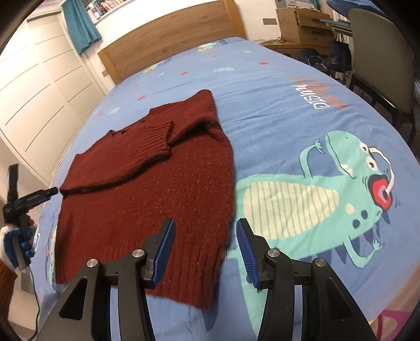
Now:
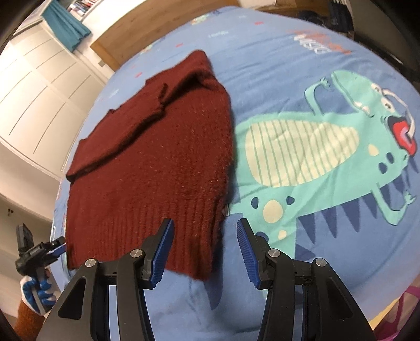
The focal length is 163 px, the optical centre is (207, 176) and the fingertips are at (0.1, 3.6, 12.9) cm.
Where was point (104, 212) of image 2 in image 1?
[103, 239]
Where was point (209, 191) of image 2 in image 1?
[213, 241]
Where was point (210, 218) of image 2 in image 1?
[212, 262]
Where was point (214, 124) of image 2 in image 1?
[218, 179]
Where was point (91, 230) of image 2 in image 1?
[86, 252]
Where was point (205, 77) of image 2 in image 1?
[212, 125]
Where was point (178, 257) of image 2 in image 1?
[182, 291]
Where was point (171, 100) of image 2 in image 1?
[177, 142]
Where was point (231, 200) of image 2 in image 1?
[229, 246]
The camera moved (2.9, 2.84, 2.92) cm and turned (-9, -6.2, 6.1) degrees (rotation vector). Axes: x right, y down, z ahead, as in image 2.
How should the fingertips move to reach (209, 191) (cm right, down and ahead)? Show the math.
Match in image 1: (213, 241)
Lens distortion: small
Corrected for the turn = (213, 241) rotated by (9, 6.2, -6.1) degrees = (235, 212)
Shift in x = 235 - 209 = 26 px
Pixels from centre = 235 - 207 = 28 px
Depth = (focal length · move right - pixels from centre · move ahead) / shift = (163 · 2.9 - 28 · 2.92) / 26 = (472.7 - 81.76) / 26 = 390.94 / 26 = 15.0 cm
Right of the camera = (x - centre x) · depth / focal length = (209 - 207) · 15.0 / 163 = 0.2 cm
Down from the camera = (y - centre y) · depth / focal length = (191 - 176) · 15.0 / 163 = 1.4 cm
Offset = (right, down, depth) - fingertips = (0.2, 1.4, 15.0) - (0.1, 3.6, 12.9) = (0.1, -2.2, 2.1) cm
Between the fingers? no
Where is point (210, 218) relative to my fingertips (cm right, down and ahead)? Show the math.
Match in image 1: (212, 262)
Lens distortion: noticeable, but triangulation still works here
Corrected for the turn = (212, 262) rotated by (9, 6.2, -6.1) degrees = (236, 231)
Shift in x = 236 - 210 = 26 px
Pixels from centre = 236 - 207 = 29 px
Depth = (focal length · move right - pixels from centre · move ahead) / shift = (163 · 2.9 - 29 · 2.92) / 26 = (472.7 - 84.68) / 26 = 388.02 / 26 = 14.9 cm
Right of the camera ≈ 0.2 cm
Down from the camera ≈ 4.0 cm
Offset = (right, down, depth) - fingertips = (0.2, 4.0, 14.9) - (0.1, 3.6, 12.9) = (0.1, 0.4, 2.0) cm
Between the fingers? no
